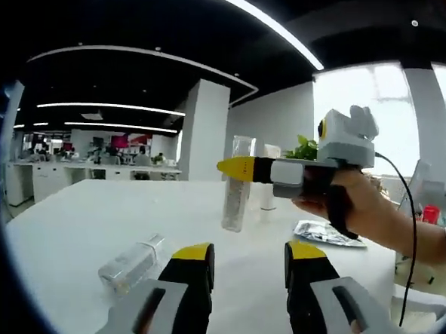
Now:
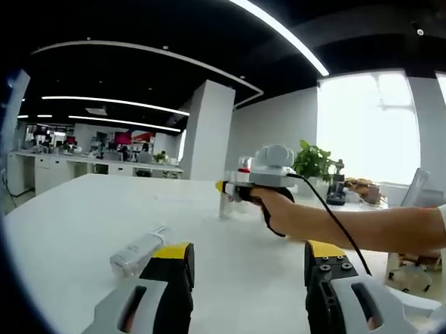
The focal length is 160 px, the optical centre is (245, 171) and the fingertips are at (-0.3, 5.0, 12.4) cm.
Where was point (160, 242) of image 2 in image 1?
[151, 251]
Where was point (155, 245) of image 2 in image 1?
[145, 255]
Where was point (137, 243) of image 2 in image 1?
[126, 254]
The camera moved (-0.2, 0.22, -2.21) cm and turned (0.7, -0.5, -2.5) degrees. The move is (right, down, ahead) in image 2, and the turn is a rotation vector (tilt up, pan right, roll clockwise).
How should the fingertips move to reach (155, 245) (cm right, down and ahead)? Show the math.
Match in image 1: (145, 255)
Lens distortion: too large to triangulate
Estimated depth ≈ 16.0 cm
Right of the camera ≈ -11.2 cm
Down from the camera ≈ 9.1 cm
Offset = (right, down, depth) - fingertips = (-11.2, 9.1, 16.0) - (-0.3, 5.0, 12.4) = (-10.9, 4.1, 3.6) cm
Between the fingers? no
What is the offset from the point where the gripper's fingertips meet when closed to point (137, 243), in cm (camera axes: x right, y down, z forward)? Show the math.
Match in image 1: (126, 254)
Lens distortion: too large to triangulate
Estimated depth ≈ 14.4 cm
Right of the camera ≈ -12.8 cm
Down from the camera ≈ 8.6 cm
Offset = (right, down, depth) - fingertips = (-12.8, 8.6, 14.4) - (-0.3, 5.0, 12.4) = (-12.5, 3.6, 2.0) cm
Between the fingers? no
